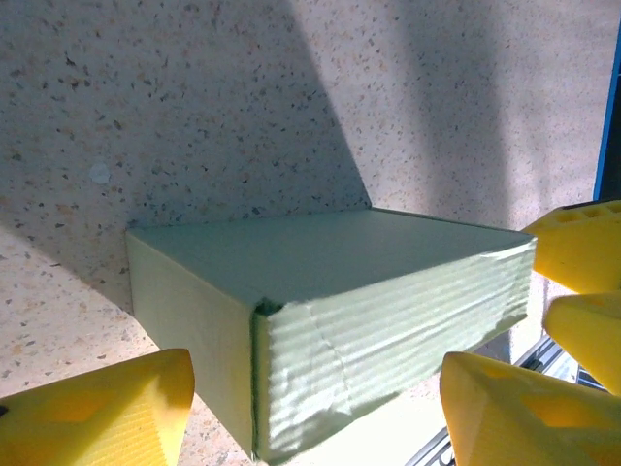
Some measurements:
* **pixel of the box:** [331, 311]
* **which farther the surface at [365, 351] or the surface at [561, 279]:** surface at [561, 279]
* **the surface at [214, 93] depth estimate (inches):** 6.6
